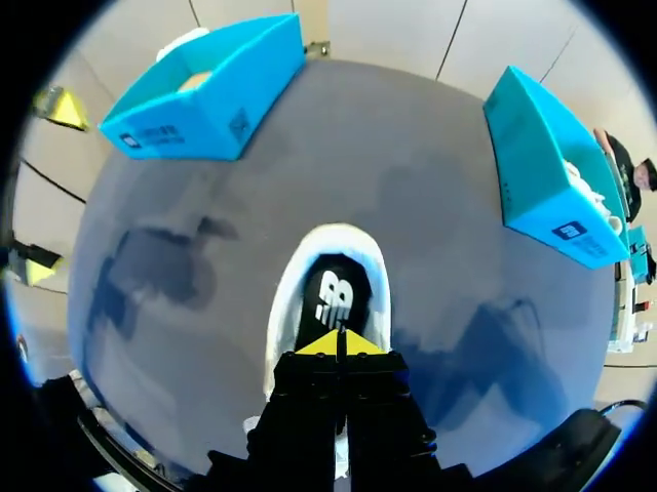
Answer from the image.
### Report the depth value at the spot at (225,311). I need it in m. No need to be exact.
0.23 m.

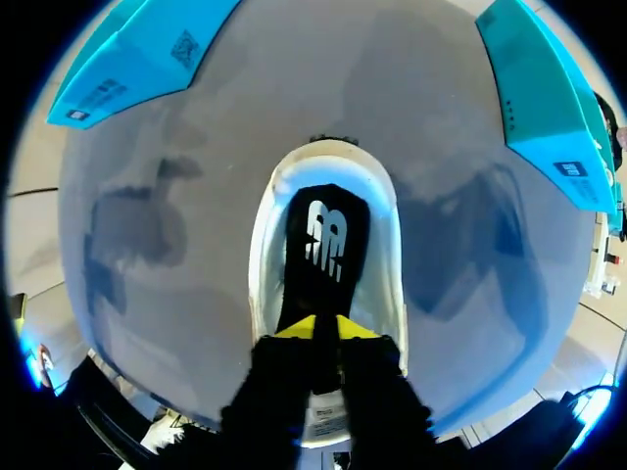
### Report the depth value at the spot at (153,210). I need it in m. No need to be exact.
0.18 m.

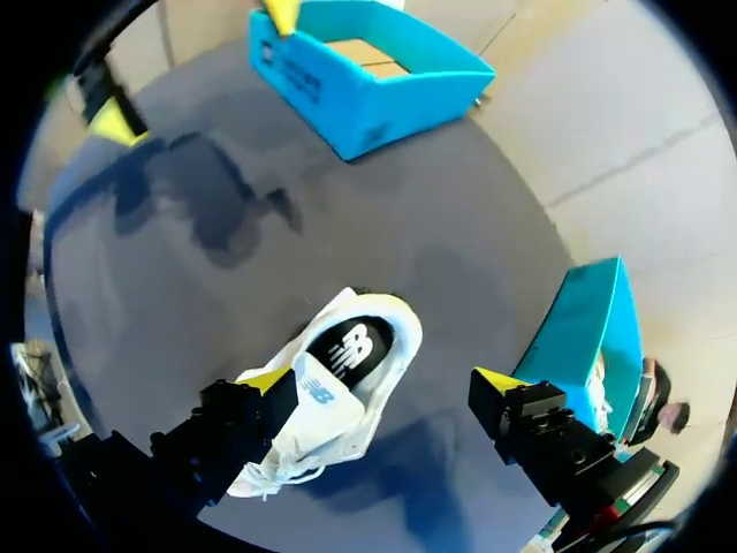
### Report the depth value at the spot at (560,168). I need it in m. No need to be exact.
1.15 m.

